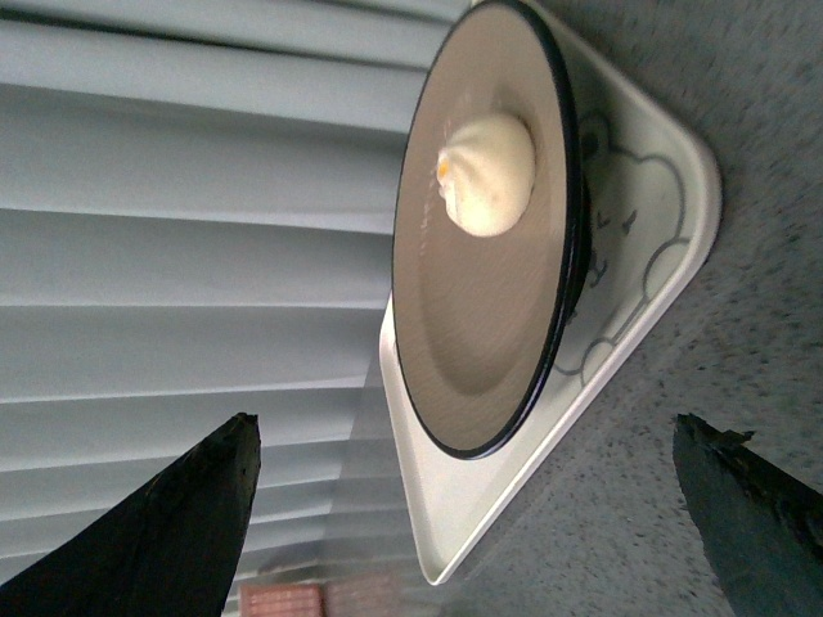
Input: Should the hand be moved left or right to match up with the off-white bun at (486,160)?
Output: right
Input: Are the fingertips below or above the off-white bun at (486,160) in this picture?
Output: below
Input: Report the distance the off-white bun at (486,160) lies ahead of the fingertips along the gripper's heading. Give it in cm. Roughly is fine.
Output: around 15 centimeters
